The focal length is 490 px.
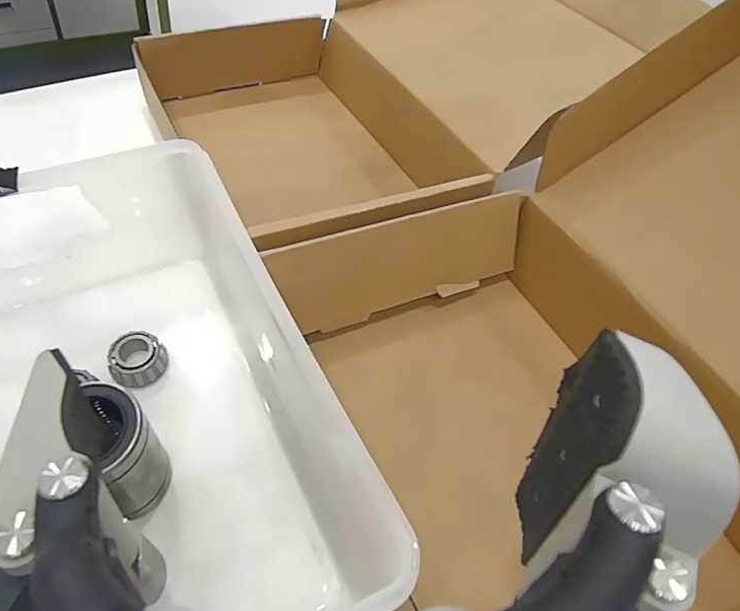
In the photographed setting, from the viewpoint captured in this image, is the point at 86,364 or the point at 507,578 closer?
the point at 507,578

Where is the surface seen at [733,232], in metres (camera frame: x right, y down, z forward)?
(0.218, -0.044, 0.301)

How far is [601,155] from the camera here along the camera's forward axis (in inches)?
14.11

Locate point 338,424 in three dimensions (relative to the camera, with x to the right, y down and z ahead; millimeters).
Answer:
(-15, 52, 208)

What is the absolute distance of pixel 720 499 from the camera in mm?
80

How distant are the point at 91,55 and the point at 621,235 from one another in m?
1.822

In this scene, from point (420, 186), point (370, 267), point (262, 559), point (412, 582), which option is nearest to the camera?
point (412, 582)

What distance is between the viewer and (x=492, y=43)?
47.9 cm

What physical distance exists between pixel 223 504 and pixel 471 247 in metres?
0.245

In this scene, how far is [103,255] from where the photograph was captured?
34.4 centimetres

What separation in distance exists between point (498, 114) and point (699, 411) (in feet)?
1.258

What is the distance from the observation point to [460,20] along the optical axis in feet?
1.656

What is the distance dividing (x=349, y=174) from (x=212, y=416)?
0.887 feet

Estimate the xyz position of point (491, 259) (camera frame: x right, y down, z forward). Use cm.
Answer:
(9.0, -3.5, 38.2)

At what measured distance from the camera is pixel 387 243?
1.096 feet

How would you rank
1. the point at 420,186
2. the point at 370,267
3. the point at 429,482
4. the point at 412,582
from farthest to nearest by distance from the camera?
the point at 420,186
the point at 370,267
the point at 429,482
the point at 412,582

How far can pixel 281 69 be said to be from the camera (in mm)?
553

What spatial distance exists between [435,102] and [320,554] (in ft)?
1.221

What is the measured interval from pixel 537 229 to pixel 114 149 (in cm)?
40.0

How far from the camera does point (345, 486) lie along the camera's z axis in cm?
21.6

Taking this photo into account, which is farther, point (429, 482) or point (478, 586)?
point (429, 482)

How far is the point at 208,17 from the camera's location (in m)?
2.131
